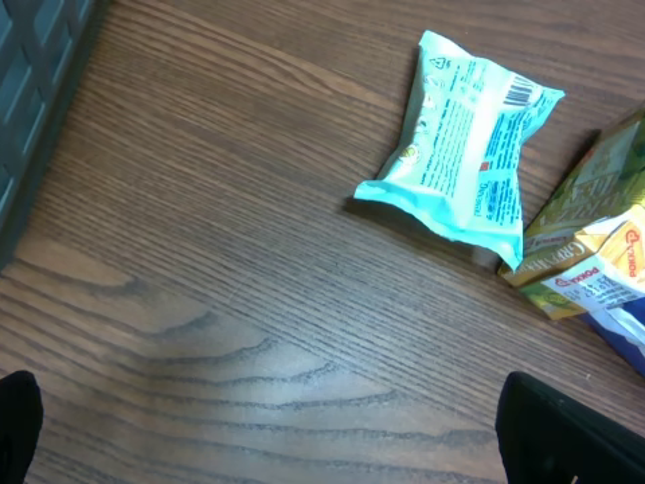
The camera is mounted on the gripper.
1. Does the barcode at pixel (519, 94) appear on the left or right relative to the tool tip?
right
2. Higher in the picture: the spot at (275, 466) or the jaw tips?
the jaw tips
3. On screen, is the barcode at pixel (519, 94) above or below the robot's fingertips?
above
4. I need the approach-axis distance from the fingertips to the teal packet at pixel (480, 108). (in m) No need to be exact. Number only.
0.17
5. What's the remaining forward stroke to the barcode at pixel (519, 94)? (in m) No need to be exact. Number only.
0.18
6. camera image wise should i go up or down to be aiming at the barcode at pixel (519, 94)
up
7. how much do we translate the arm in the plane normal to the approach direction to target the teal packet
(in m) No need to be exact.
0.12 to the right, then 0.03 up
